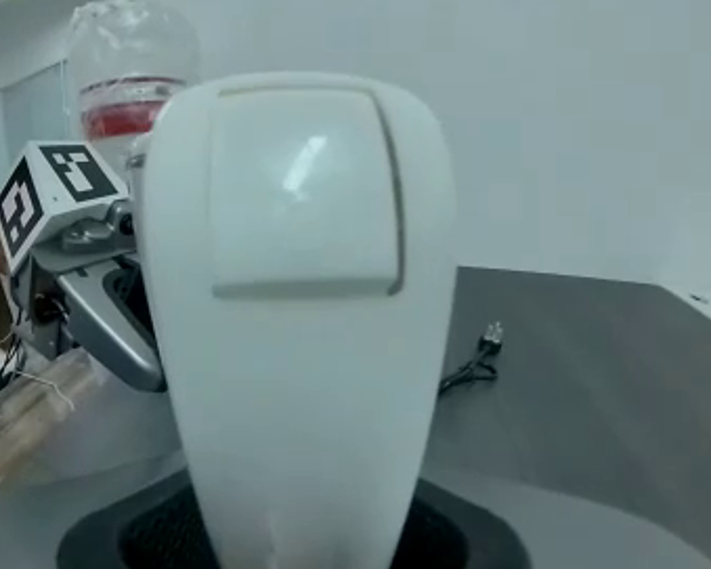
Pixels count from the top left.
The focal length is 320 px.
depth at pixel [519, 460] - 0.28 m.
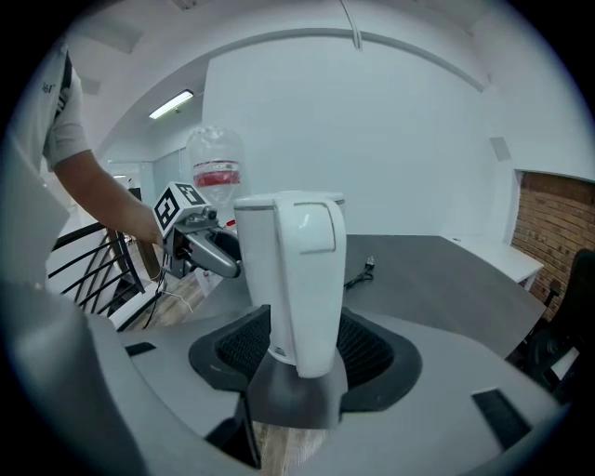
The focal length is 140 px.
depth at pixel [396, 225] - 0.79 m.
